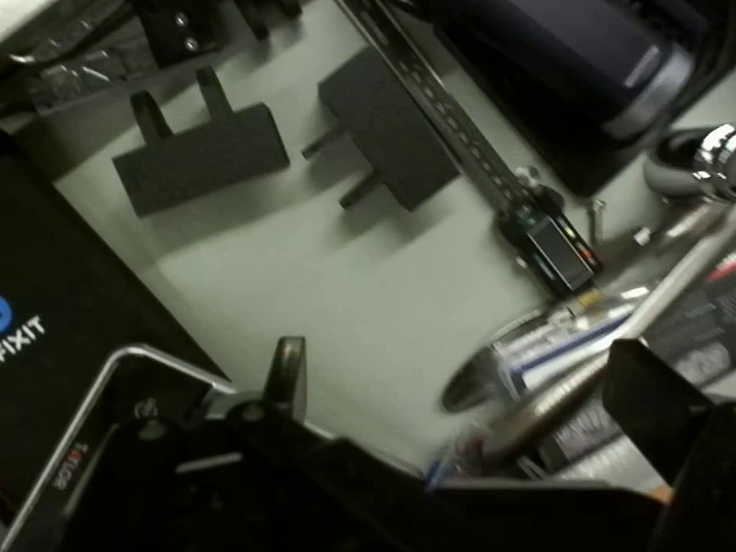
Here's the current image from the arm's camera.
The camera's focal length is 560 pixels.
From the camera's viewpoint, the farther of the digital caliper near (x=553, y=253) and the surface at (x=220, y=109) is the digital caliper near (x=553, y=253).
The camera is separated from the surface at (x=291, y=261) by 31.6 centimeters.
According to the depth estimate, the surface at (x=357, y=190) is 28.1 centimeters from the camera.
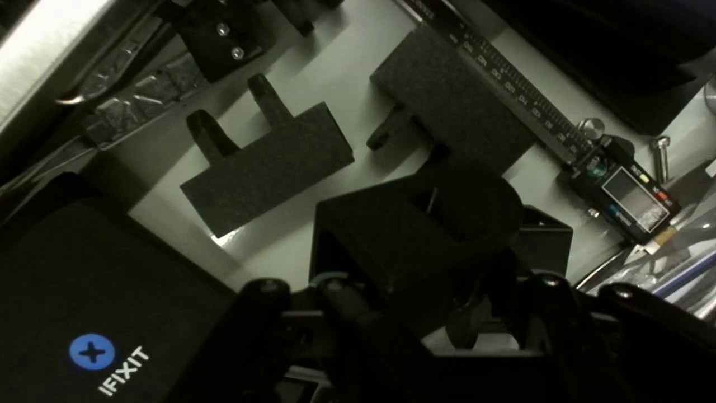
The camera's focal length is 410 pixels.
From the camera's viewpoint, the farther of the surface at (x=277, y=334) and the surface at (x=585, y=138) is the surface at (x=585, y=138).
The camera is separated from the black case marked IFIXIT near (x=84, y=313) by 20.5 centimeters.
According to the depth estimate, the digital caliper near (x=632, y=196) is 21.9 centimeters from the camera.
